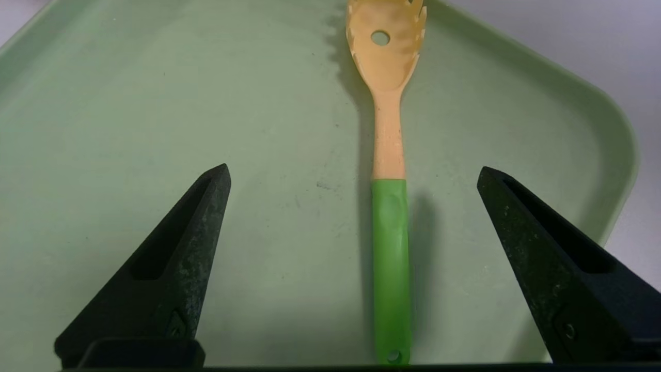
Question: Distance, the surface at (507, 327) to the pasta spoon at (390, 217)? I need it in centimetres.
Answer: 6.9 cm.

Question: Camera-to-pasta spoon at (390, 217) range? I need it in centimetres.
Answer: 13.7 cm.

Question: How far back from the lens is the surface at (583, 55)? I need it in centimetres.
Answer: 17.2 cm.

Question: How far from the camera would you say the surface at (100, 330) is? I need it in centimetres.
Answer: 6.2 cm.

